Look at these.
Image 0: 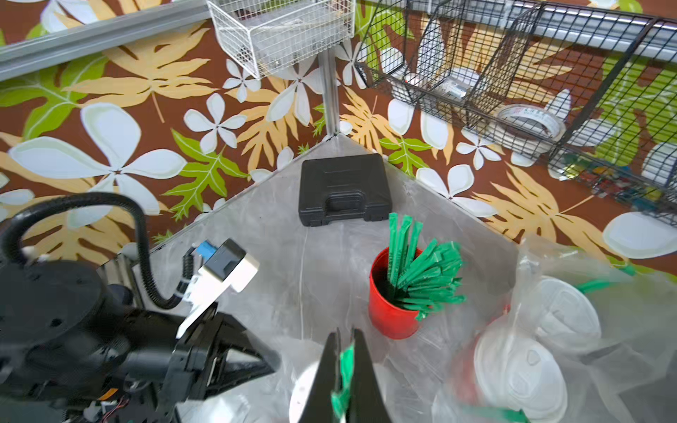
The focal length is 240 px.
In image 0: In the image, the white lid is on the right.
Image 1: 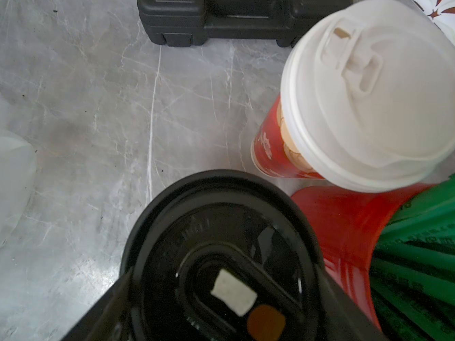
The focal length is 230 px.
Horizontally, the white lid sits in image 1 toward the right.
